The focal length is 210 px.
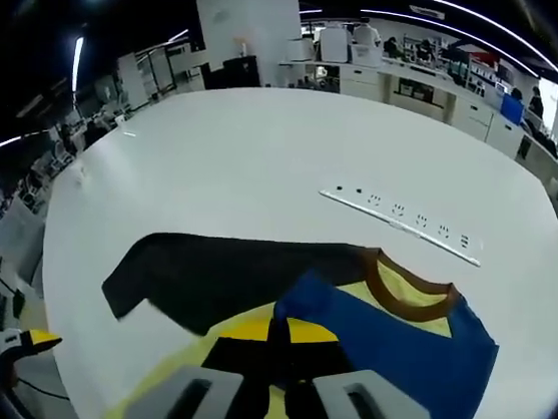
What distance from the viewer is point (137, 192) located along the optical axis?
1.361ft

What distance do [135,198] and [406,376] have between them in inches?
22.01

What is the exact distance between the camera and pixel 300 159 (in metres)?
0.418

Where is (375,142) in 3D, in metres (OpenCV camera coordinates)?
(0.229, -0.161, 0.450)

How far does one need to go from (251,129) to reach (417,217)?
0.463 metres

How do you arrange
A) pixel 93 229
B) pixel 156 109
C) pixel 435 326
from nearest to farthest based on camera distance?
1. pixel 435 326
2. pixel 93 229
3. pixel 156 109

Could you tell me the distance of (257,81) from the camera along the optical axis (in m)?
2.184

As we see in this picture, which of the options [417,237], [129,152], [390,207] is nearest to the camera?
[417,237]

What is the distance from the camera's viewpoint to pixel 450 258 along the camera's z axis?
22.2cm

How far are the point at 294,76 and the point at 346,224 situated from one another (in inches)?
100.73

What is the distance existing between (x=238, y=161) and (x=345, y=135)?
10.39 inches

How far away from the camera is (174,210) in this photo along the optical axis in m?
0.353

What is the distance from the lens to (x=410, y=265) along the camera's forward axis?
0.750 ft

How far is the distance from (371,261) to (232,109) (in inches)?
28.63

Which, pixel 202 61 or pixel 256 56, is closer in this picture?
pixel 256 56

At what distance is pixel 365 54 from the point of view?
58.76 inches

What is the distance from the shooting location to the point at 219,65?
7.518 ft

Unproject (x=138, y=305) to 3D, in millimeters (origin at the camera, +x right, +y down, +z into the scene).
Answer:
(-193, 129, 222)

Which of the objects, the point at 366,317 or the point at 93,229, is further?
the point at 93,229

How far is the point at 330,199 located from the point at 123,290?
0.353 metres

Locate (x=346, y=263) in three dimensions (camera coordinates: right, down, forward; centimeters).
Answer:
(8.1, 6.4, 23.9)

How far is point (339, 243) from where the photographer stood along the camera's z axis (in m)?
0.261

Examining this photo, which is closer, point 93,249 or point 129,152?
point 93,249
